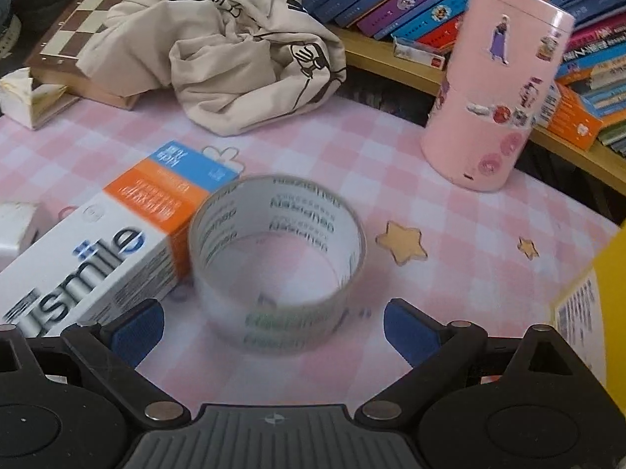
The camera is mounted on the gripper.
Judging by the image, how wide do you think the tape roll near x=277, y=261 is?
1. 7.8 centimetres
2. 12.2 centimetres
1

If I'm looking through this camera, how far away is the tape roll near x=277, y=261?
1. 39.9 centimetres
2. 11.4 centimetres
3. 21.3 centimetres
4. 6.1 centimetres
3

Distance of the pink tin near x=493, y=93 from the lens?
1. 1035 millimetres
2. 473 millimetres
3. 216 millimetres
3

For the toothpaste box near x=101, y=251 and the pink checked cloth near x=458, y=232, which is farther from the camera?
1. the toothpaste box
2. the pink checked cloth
2

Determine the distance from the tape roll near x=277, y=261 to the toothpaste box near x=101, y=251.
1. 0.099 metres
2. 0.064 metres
1

